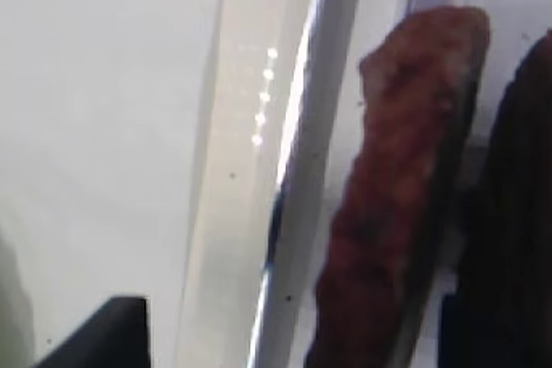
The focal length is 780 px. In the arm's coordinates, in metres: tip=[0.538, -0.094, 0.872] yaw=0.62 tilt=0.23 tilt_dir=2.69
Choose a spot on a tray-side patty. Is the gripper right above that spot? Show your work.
Tray-side patty: at (397, 243)
Where the gripper would land: (292, 346)
Error right in the image ≈ 0.016 m
Error up in the image ≈ 0.019 m
Image right, in the arm's axes = (cos(yaw), sin(yaw)) = (cos(0.62), sin(0.62)) = (0.814, 0.581)
Image up, in the arm's axes = (-sin(yaw), cos(yaw)) = (-0.581, 0.814)
Move = error right * image right + error up * image up = 0.016 * (0.814, 0.581) + 0.019 * (-0.581, 0.814) = (0.002, 0.025) m
Target = tip + move = (0.538, -0.094) + (0.002, 0.025) = (0.540, -0.069) m
Distance to move = sqrt(0.002^2 + 0.025^2) = 0.025 m
Lined up (within 0.02 m)? 0.025 >= 0.02, so no
